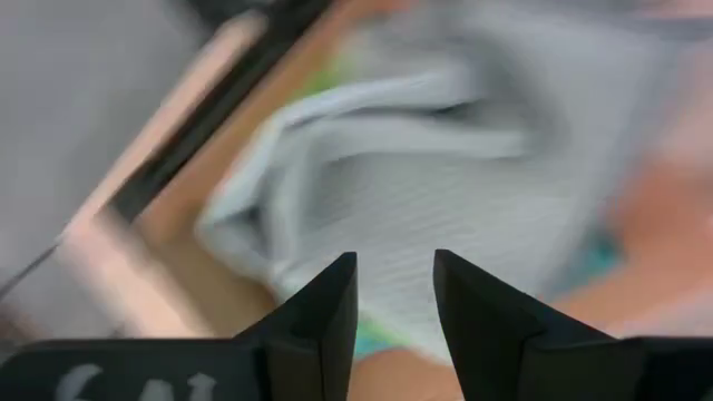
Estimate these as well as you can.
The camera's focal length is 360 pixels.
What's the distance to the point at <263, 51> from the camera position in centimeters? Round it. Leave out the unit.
21
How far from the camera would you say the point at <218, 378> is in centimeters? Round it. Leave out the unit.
4
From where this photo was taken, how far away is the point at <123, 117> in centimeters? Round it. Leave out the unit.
128
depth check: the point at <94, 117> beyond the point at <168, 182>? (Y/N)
Y.
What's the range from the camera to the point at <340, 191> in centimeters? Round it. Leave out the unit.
20
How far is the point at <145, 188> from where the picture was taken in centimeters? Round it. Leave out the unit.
27
